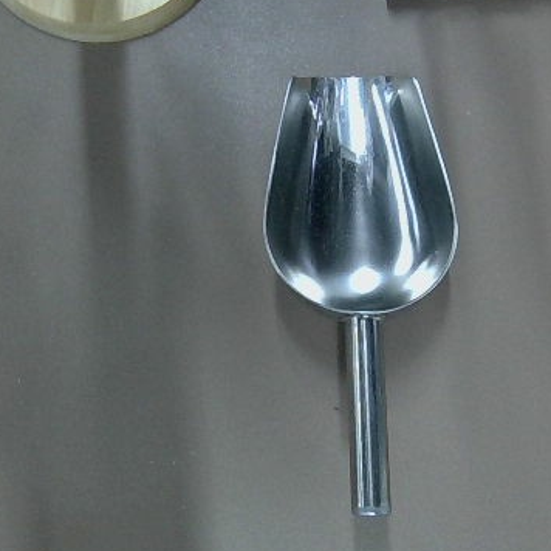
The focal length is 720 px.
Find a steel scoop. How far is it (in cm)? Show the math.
Location: (359, 231)
Edge pixels: (360, 78), (360, 516)
Size in pixels = 516 - 78 = 438 px
Physical size: about 23.1 cm
Distance from the camera = focal length * physical size / size in pixels = 720 * 23.1 / 438 = 38.0 cm
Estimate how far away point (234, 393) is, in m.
0.388
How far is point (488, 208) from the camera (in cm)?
40.3
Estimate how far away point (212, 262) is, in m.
0.395
